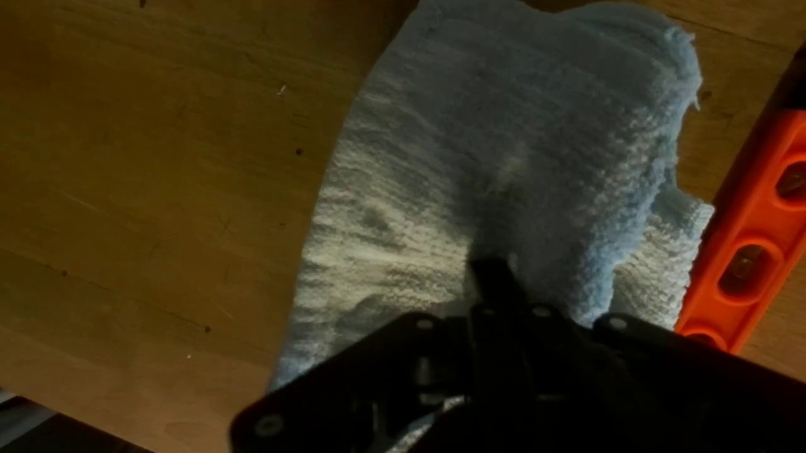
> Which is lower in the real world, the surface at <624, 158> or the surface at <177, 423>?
the surface at <177, 423>
